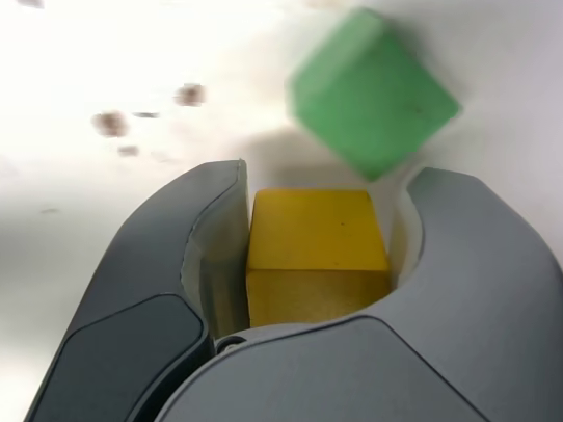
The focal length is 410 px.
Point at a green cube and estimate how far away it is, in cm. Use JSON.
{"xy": [365, 95], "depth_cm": 13.2}
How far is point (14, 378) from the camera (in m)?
0.30
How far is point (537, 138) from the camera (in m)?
0.18
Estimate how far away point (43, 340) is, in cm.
27.1
